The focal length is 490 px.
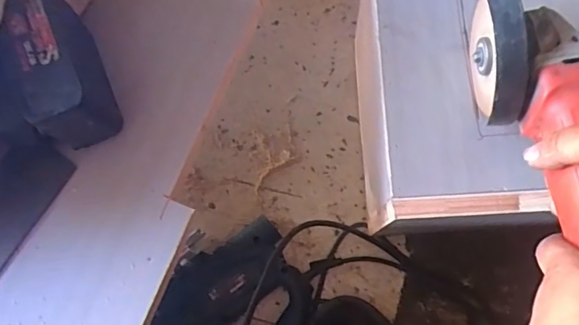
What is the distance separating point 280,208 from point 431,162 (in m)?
0.277

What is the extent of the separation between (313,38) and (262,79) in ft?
0.304

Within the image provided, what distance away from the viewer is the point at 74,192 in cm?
43.4

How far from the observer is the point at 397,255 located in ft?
2.088

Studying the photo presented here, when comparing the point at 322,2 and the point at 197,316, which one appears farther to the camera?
the point at 322,2

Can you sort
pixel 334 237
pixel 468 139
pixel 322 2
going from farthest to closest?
pixel 322 2
pixel 334 237
pixel 468 139

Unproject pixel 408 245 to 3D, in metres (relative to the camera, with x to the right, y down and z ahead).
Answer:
(0.156, 0.110, 0.637)

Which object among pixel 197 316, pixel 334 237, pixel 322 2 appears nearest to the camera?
pixel 197 316

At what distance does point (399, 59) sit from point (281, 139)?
26.9 cm

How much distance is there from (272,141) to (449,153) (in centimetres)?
30.3

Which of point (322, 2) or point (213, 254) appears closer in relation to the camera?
point (213, 254)

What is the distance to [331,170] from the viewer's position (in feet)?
2.196

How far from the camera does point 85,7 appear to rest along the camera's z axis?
46.6cm

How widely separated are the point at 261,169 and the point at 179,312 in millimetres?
216

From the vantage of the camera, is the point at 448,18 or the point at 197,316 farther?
the point at 197,316

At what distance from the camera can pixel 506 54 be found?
343mm

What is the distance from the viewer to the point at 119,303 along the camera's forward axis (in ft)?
1.345

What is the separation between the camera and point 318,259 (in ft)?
2.120

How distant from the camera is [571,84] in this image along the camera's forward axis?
1.116ft

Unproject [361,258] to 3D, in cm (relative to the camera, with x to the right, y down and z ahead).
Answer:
(9.4, 12.6, 63.7)

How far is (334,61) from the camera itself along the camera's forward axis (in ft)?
2.294

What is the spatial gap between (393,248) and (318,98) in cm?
23.0

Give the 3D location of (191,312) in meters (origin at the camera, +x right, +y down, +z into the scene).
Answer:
(-0.113, 0.175, 0.568)
